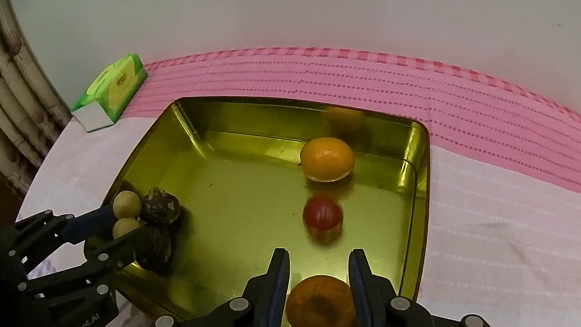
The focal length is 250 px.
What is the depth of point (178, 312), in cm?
15.4
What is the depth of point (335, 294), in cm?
12.6
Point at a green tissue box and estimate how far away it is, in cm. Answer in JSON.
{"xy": [119, 81], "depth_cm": 28.7}
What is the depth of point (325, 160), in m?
0.178
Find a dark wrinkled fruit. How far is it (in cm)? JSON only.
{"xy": [161, 208], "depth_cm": 17.0}
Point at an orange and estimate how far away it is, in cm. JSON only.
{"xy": [327, 158], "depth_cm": 17.8}
